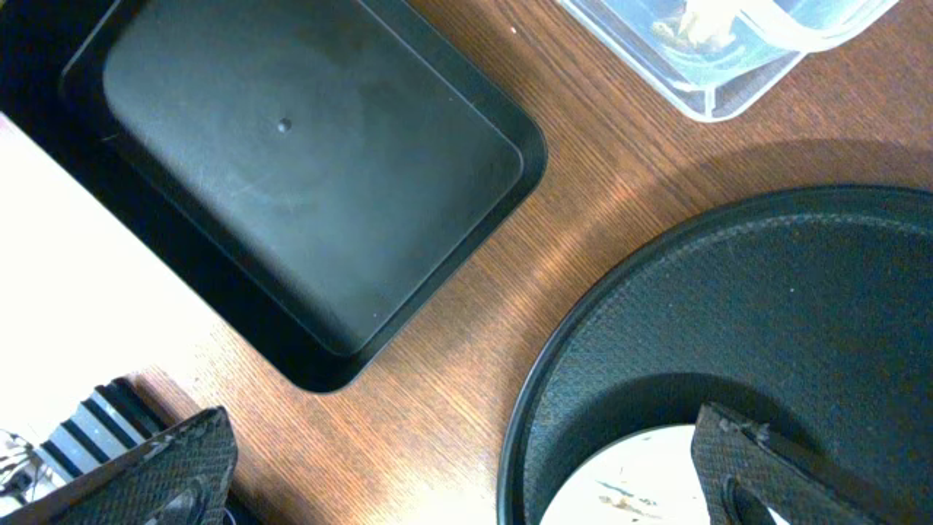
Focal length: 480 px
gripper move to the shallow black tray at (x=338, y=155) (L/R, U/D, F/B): 7.6 centimeters to the left, 0.6 centimeters up, 20.8 centimeters forward
